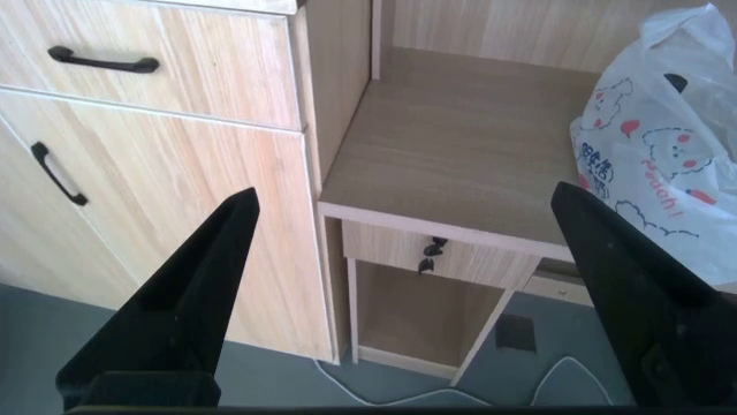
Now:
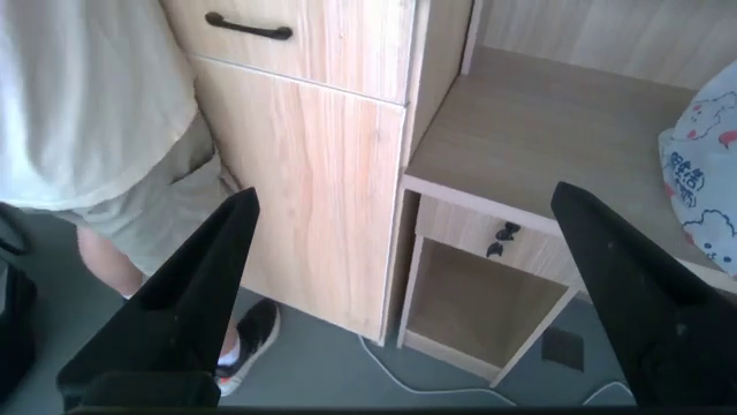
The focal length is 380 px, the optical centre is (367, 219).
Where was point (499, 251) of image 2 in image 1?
[430, 266]
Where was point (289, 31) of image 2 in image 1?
[155, 62]
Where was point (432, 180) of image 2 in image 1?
[349, 204]
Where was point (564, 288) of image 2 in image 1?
[501, 291]
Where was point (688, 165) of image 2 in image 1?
[597, 156]
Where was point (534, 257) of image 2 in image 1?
[467, 267]
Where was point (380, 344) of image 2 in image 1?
[335, 363]
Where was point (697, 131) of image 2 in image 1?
[602, 120]
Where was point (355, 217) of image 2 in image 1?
[278, 248]
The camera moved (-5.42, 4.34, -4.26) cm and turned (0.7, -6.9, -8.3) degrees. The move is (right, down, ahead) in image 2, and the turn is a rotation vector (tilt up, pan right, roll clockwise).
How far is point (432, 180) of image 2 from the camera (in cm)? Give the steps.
Same point in image 1: (349, 204)
Lens distortion: small
With the camera's turn undone = (349, 204) rotated by (-0.7, 6.9, 8.3) degrees = (397, 209)
Disparity in x = 397 - 432 = -35 px
Pixels from centre = 397 - 367 = 30 px
Depth = (focal length * move right - pixels from centre * move ahead) / disparity = (380 * (-5.42) - 30 * (-4.26)) / (-35) = (-2059.6 - (-127.8)) / (-35) = -1931.8 / (-35) = 55.2 cm
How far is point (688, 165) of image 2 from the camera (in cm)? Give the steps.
Same point in image 1: (597, 156)
Lens distortion: small
With the camera's turn undone = (597, 156) rotated by (-0.7, 6.9, 8.3) degrees = (671, 196)
Disparity in y = 196 - 165 = 31 px
Pixels from centre = 196 - 219 = -23 px
Depth = (focal length * move down - pixels from centre * move ahead) / disparity = (380 * 4.34 - (-23) * (-4.26)) / 31 = (1649.2 - 97.98) / 31 = 1551.22 / 31 = 50.0 cm
